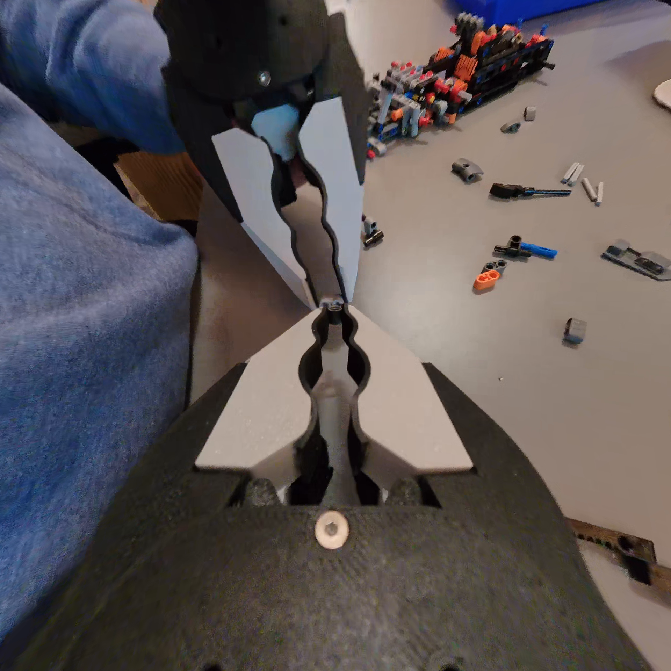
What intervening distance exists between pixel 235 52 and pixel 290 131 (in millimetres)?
40

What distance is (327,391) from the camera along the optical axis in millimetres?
177

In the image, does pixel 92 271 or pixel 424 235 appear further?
pixel 424 235

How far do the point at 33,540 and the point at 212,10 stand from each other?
8.82 inches

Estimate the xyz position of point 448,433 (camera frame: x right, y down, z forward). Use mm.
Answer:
(29, 25, 71)

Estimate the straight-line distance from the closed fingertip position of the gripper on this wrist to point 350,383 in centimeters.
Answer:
5.2

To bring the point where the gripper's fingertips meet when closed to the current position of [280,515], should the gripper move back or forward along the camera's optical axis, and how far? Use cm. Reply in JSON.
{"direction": "back", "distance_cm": 10.1}

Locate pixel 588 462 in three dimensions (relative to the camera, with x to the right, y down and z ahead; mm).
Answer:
(125, 63, 140)

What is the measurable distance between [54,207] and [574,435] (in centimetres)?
29.6

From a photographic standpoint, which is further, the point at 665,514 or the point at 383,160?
the point at 383,160

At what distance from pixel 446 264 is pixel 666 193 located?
0.173 metres

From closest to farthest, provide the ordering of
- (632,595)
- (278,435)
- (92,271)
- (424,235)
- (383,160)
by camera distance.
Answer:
(278,435) < (632,595) < (92,271) < (424,235) < (383,160)

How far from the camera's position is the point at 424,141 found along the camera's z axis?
0.937ft

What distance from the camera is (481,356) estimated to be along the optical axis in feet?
0.569

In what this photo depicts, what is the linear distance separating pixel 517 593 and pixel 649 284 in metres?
0.231

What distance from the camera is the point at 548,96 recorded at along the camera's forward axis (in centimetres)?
29.1

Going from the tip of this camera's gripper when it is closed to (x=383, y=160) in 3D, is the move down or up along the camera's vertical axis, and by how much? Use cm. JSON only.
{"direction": "up", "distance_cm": 15.9}

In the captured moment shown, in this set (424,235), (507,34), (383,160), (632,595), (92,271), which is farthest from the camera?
(507,34)

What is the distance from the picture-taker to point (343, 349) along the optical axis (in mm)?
190

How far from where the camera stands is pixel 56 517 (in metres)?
0.110

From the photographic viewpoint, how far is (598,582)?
0.119 metres

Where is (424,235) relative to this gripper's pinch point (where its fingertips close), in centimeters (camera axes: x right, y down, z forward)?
(7.1, -6.6, 7.4)

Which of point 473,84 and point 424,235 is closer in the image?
point 424,235

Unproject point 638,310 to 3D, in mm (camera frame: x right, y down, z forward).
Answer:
(186, -16, 172)

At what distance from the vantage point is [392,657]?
37mm

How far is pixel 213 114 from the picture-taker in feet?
0.444

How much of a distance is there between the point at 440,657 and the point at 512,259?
0.224 meters
